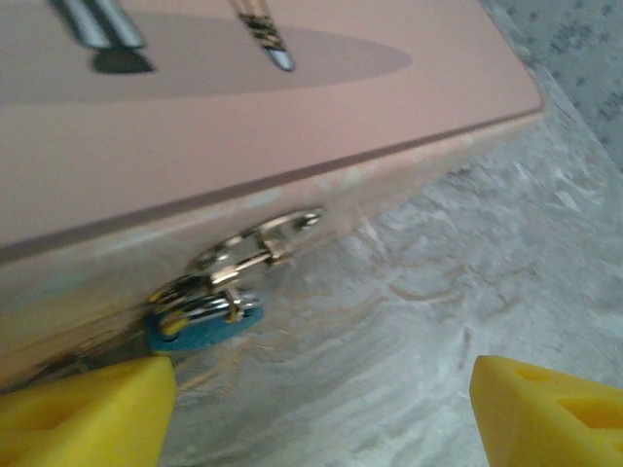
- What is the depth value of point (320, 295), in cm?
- Approximately 14.9 cm
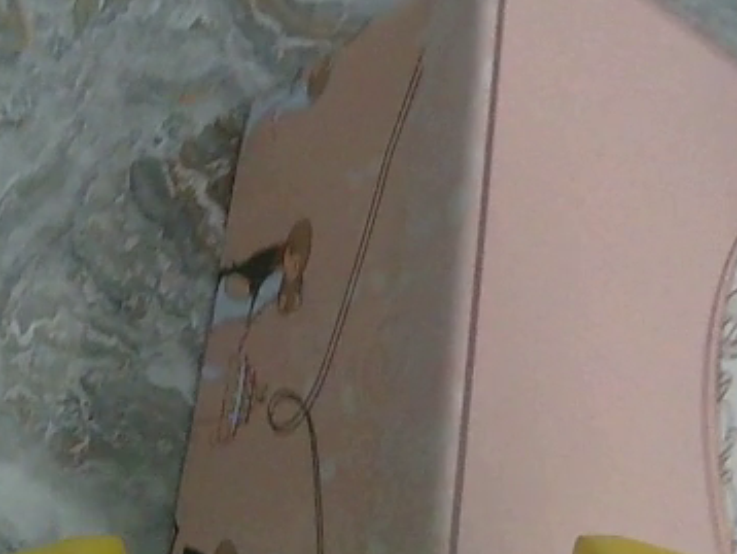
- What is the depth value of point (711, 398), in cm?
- Approximately 14.6 cm
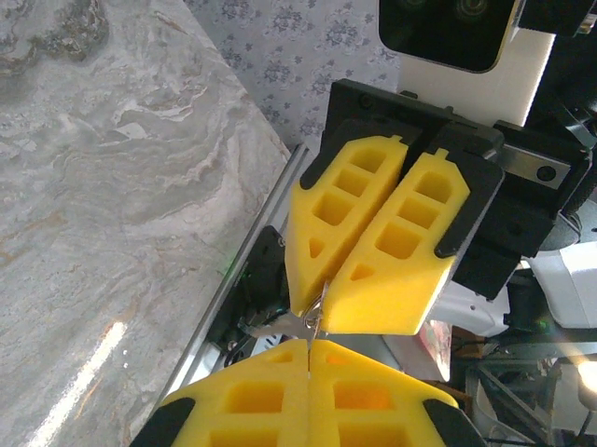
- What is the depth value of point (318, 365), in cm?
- Approximately 7.5 cm
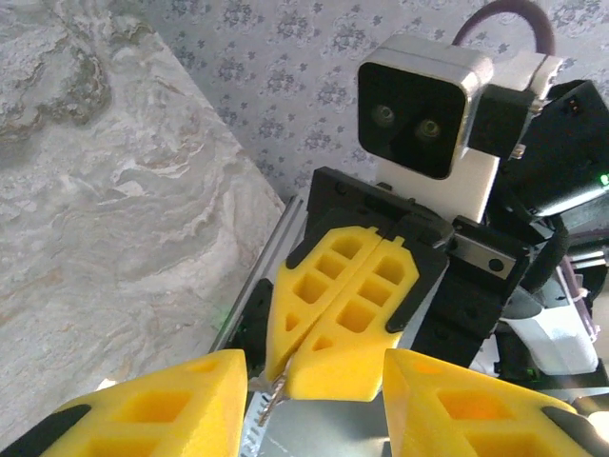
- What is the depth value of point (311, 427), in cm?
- Approximately 57.3 cm
